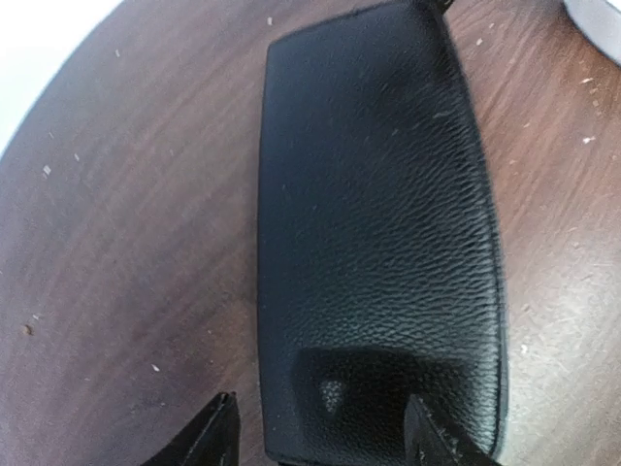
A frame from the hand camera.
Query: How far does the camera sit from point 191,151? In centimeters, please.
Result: Roughly 19.3cm
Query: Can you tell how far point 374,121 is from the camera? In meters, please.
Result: Roughly 0.140m
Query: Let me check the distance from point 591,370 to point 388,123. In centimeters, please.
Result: Roughly 15.6cm
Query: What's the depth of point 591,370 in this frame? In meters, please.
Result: Roughly 0.113m
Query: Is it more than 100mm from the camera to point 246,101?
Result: Yes
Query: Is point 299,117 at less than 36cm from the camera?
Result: Yes
